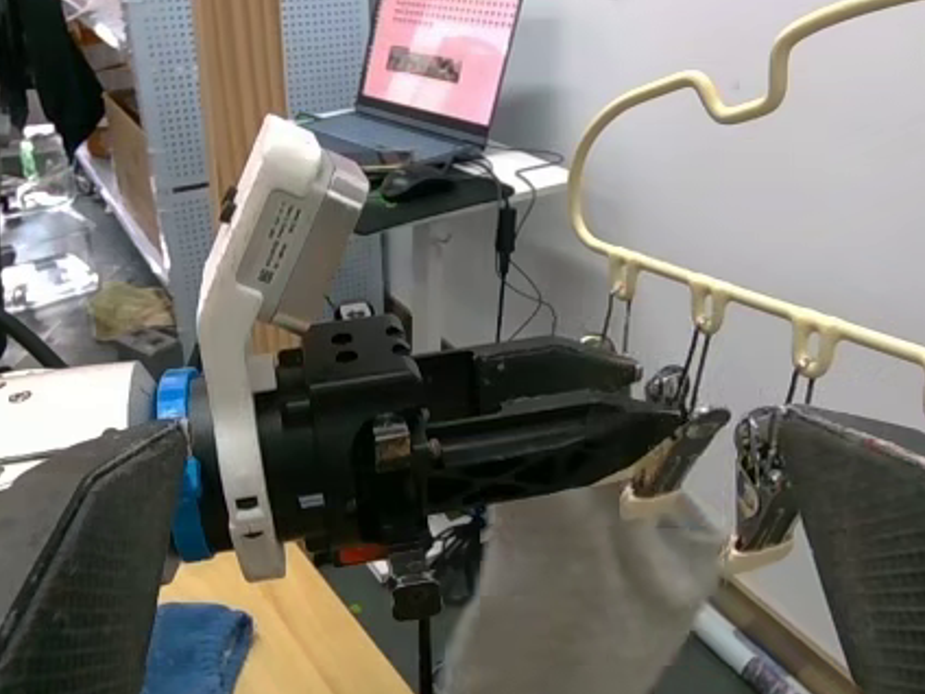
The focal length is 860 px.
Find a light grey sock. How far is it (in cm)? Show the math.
Location: (563, 627)
Edge pixels: (470, 602), (667, 666)
Size in pixels = sqrt((667 - 470)^2 + (666 - 602)^2) = 207 px
Real size: about 7.9 cm
Depth = focal length * real size / size in pixels = 860 * 7.9 / 207 = 32.8 cm
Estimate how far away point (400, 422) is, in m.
0.21
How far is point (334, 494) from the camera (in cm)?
21.1
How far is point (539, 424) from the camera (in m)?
0.22
